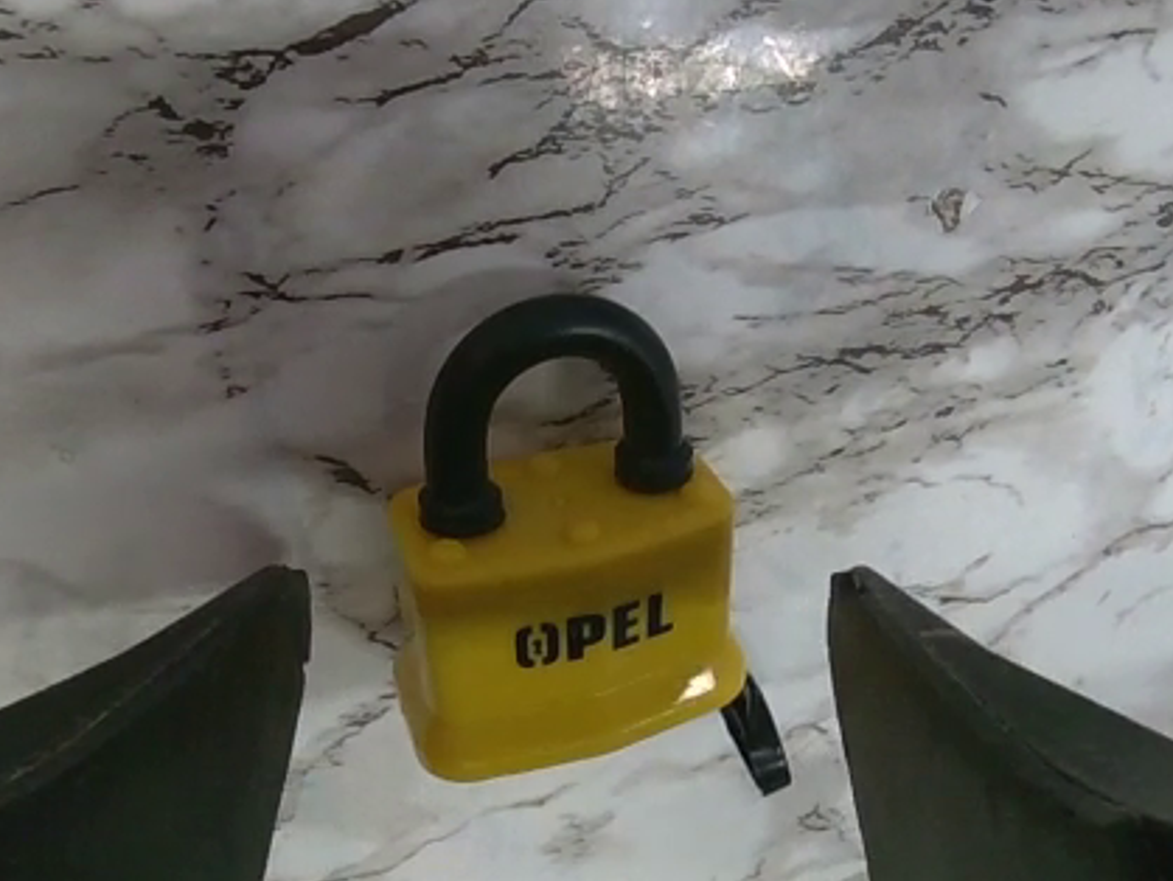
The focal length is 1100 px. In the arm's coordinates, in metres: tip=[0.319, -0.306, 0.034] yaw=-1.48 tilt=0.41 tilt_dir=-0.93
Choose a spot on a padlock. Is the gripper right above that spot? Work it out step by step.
Padlock: at (565, 576)
Where the gripper would land: (566, 589)
Gap right in the image: about -0.002 m
Gap up in the image: about 0.010 m
Image right, in the arm's axes = (cos(yaw), sin(yaw)) = (cos(-1.48), sin(-1.48)) = (0.091, -0.996)
Image up, in the arm's axes = (-sin(yaw), cos(yaw)) = (0.996, 0.091)
Move = gap right * image right + gap up * image up = -0.002 * (0.091, -0.996) + 0.010 * (0.996, 0.091) = (0.010, 0.003) m
Goal = tip + move = (0.319, -0.306) + (0.010, 0.003) = (0.329, -0.303) m
Distance to move = sqrt(0.010^2 + 0.003^2) = 0.010 m
Lined up (within 0.02 m)? 0.010 < 0.02, so yes
